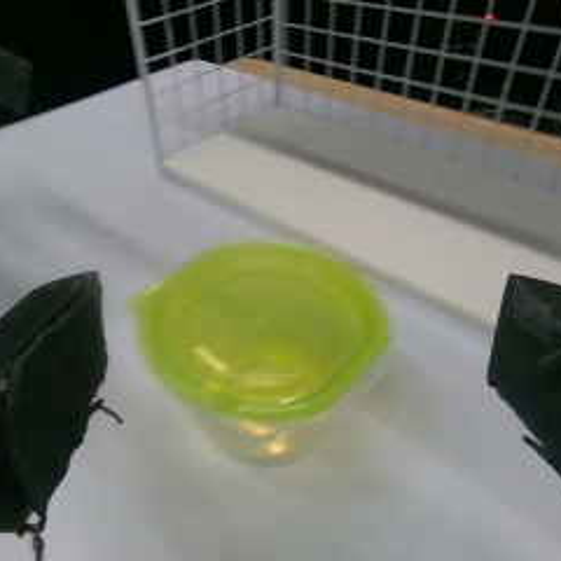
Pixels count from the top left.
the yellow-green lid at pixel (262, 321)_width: 10.3 cm.
